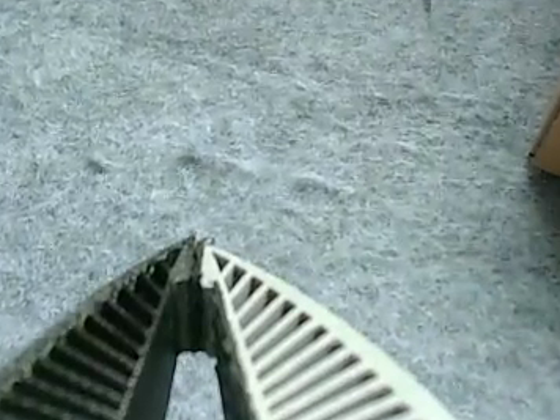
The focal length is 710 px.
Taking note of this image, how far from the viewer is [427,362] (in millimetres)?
179

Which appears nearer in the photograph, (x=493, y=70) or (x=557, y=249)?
(x=557, y=249)

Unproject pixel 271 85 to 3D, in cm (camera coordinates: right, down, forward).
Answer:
(-0.3, -3.8, 21.7)

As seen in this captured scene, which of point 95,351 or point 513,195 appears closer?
point 95,351

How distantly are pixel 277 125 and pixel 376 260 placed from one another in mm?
51

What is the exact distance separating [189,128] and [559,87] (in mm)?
102

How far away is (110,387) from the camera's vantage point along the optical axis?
94 mm

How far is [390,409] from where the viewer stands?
90 mm

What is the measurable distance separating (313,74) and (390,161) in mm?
38

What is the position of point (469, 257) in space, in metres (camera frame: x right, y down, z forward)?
(0.049, 0.012, 0.190)

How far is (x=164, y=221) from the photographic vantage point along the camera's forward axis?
20.0 centimetres

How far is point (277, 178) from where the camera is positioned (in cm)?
20.3

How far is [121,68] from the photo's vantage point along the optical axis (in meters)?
0.224

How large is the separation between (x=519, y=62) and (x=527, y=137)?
0.027 m

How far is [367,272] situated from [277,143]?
0.153 ft

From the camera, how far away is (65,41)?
0.756 ft

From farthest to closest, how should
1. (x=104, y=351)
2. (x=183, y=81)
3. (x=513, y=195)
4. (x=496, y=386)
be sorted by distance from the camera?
(x=183, y=81), (x=513, y=195), (x=496, y=386), (x=104, y=351)

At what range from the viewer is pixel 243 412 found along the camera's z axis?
0.097 metres

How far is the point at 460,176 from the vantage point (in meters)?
0.200

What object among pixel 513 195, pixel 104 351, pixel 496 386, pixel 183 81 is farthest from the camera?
pixel 183 81

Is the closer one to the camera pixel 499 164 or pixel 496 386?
pixel 496 386

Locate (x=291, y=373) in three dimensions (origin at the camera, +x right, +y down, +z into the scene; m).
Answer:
(0.001, 0.021, 0.096)

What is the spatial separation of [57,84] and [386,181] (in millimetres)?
109
